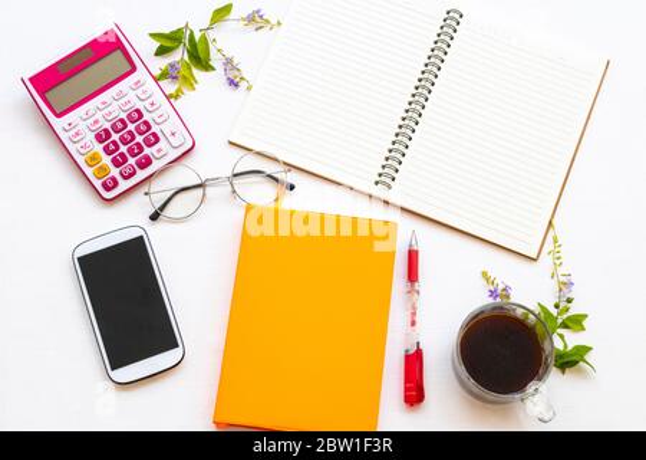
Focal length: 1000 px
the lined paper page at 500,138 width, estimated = 14.4 cm
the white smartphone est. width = 7.1 cm
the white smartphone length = 13.1 cm
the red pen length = 15.0 cm
